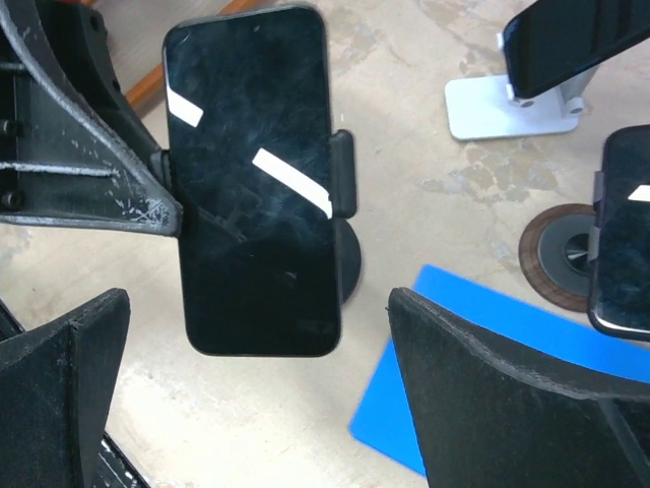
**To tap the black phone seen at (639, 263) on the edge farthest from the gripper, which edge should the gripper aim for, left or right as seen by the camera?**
right

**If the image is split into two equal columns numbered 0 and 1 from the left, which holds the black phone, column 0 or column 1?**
column 1

